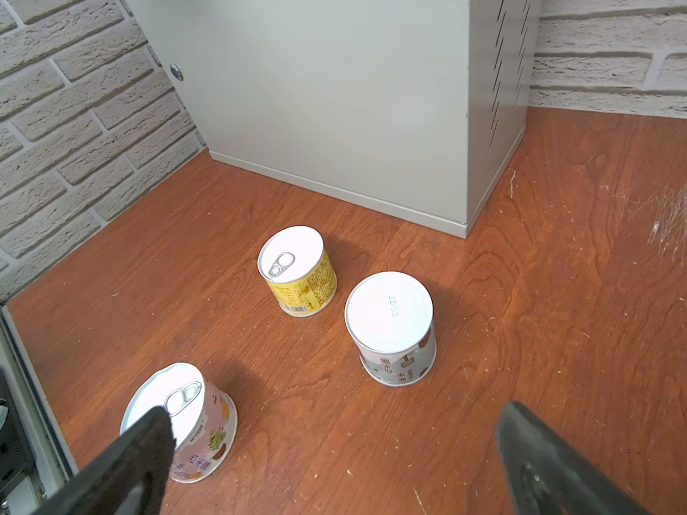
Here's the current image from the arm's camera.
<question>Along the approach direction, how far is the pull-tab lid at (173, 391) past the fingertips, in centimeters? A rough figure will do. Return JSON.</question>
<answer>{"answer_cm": 14}</answer>
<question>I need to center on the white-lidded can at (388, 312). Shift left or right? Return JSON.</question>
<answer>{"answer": "right"}</answer>
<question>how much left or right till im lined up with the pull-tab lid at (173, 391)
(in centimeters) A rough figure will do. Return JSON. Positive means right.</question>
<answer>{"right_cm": -14}</answer>
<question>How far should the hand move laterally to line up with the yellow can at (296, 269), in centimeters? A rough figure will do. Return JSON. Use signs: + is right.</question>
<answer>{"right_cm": -4}</answer>
